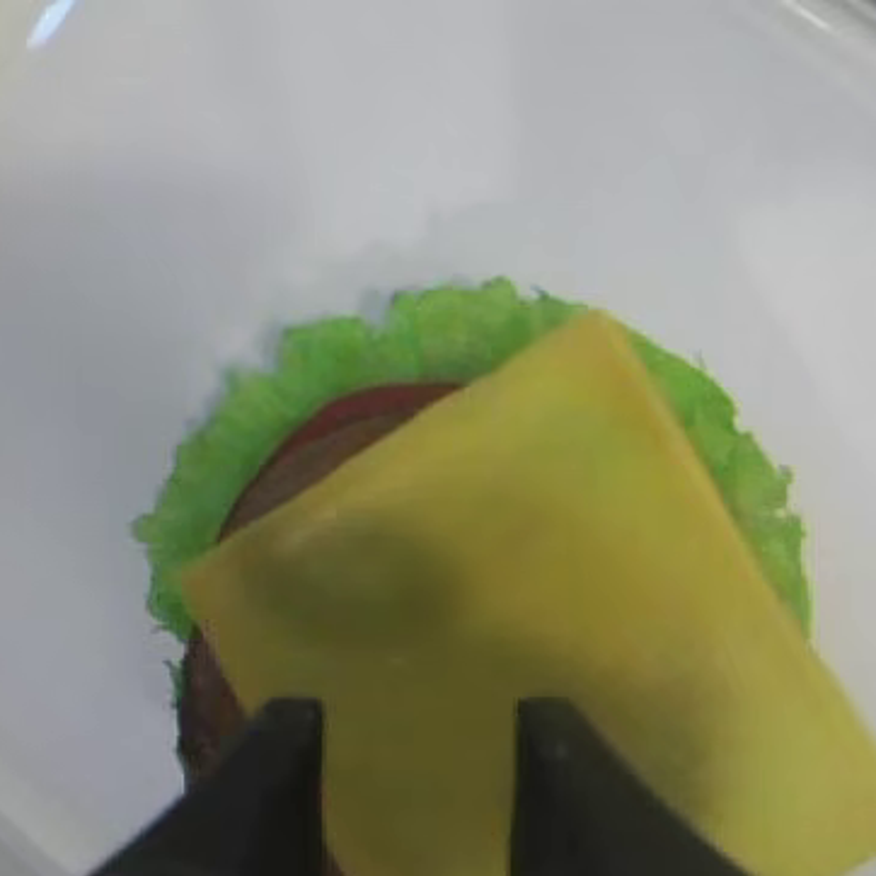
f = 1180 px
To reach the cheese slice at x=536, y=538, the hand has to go right.
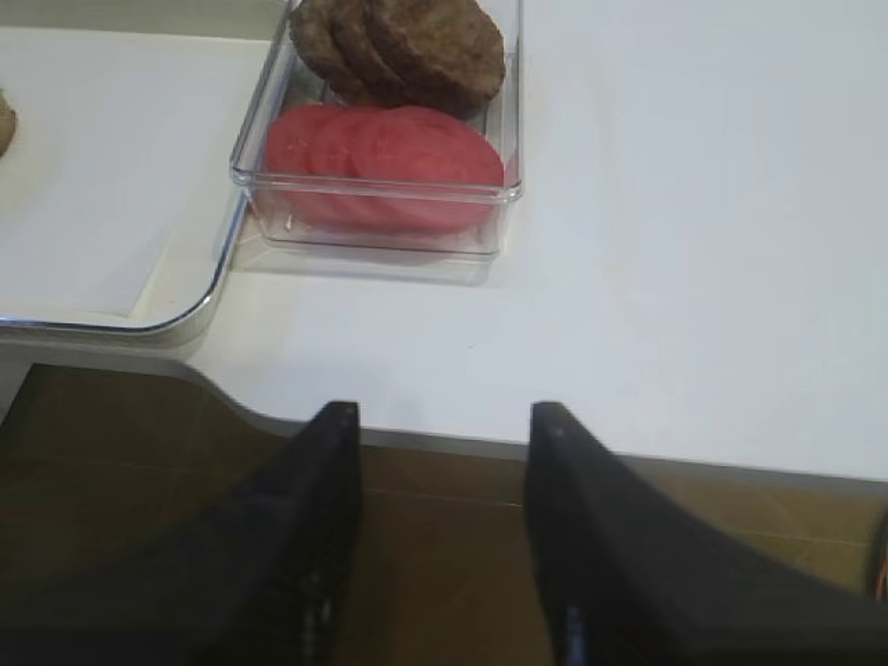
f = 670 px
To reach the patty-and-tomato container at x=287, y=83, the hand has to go left.
